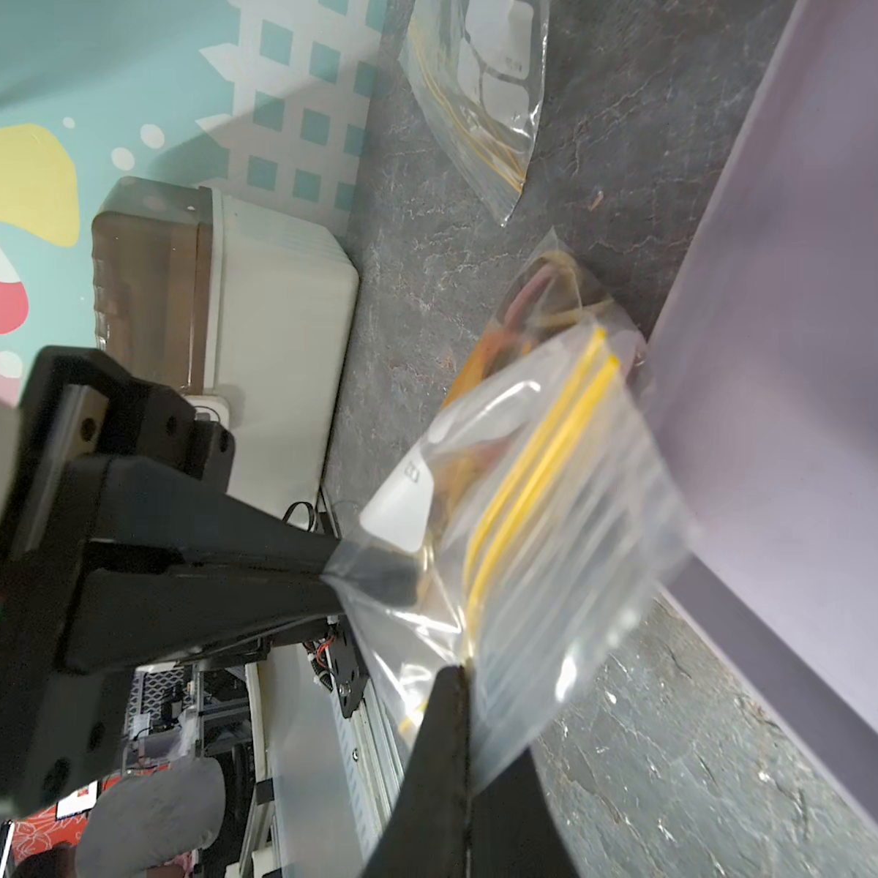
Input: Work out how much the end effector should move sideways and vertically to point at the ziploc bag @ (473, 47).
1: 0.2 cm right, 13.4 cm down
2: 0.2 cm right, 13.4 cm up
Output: 2
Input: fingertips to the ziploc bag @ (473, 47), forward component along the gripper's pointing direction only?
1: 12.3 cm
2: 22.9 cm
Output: 2
